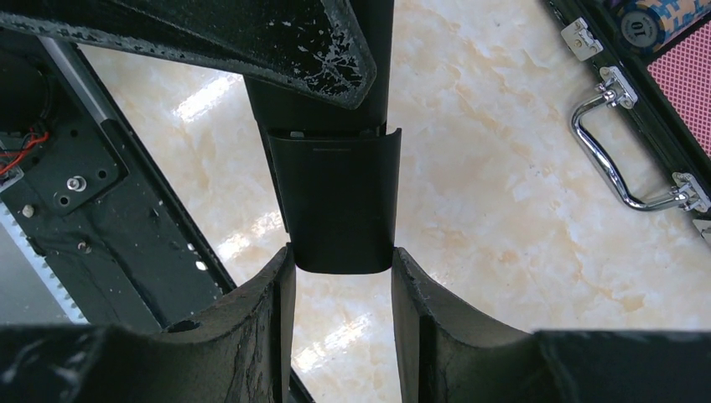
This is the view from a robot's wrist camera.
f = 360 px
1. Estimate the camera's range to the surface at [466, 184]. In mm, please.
299 millimeters
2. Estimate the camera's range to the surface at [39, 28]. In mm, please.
65 millimeters
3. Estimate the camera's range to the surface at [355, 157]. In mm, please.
103 millimeters
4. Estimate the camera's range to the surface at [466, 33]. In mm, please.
289 millimeters
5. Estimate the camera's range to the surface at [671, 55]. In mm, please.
264 millimeters
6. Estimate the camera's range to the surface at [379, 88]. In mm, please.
92 millimeters
